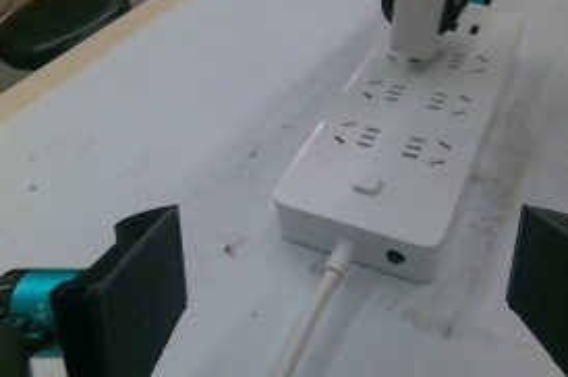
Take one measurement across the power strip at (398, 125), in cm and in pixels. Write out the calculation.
Physical size: about 8.6 cm
Endpoints: (337, 104), (478, 154)
Apparent size = sqrt((478 - 337)^2 + (154 - 104)^2) = 150 px
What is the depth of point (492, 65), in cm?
27.6
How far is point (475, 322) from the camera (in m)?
0.20
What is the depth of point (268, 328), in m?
0.21
